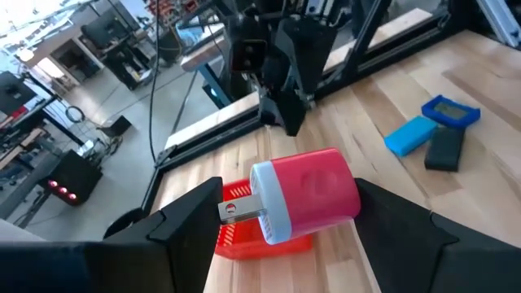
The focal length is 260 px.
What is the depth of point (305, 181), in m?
0.092
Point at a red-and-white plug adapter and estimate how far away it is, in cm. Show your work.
Position in the image: (303, 199)
Opposite edges: (221, 218), (351, 175)
Span in the image = √((351 − 221)² + (218 − 175)²) = 137 px
Real span ≈ 4.9 cm
Depth = focal length × real span ÷ span in the image = 260 × 4.9 ÷ 137 = 9.3 cm
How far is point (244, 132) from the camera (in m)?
0.613
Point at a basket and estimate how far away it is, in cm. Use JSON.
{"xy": [242, 234], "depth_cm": 40.3}
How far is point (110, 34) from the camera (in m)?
4.061
